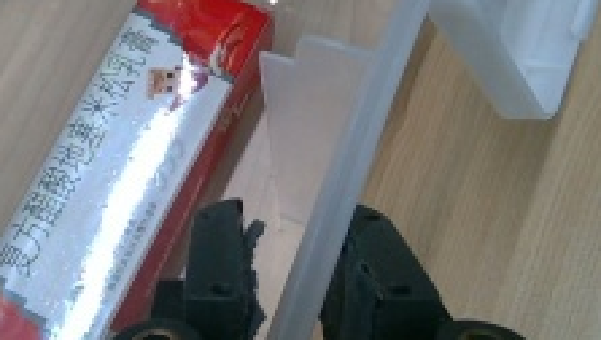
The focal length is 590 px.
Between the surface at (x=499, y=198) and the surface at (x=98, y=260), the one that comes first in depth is the surface at (x=98, y=260).
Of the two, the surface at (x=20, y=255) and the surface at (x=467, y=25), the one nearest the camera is the surface at (x=467, y=25).
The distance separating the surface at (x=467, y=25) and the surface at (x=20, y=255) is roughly 12 centimetres.
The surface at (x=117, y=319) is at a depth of 15 centimetres.
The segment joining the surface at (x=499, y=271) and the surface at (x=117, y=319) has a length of 11 centimetres.
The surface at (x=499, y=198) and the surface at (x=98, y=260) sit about 12 centimetres from each other.
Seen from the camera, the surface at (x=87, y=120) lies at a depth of 16 centimetres.
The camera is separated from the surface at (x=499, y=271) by 18 centimetres.
